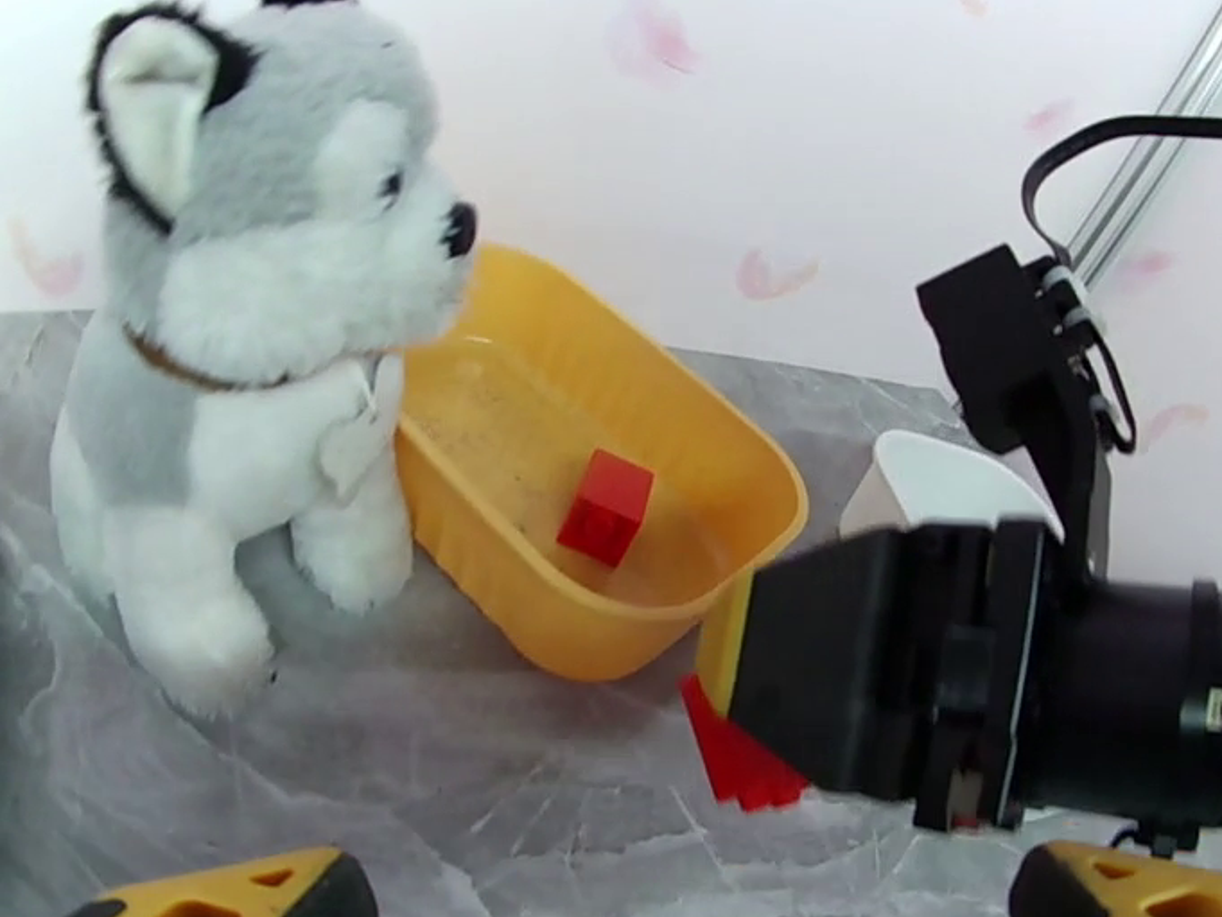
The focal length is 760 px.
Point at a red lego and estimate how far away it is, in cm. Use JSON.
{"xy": [611, 503], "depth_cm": 33.8}
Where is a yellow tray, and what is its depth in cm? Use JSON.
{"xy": [541, 379], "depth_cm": 42.6}
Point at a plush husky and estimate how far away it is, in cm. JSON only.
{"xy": [286, 234], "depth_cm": 14.3}
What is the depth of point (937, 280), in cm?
18.5
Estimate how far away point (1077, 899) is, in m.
0.07
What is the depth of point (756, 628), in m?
0.17
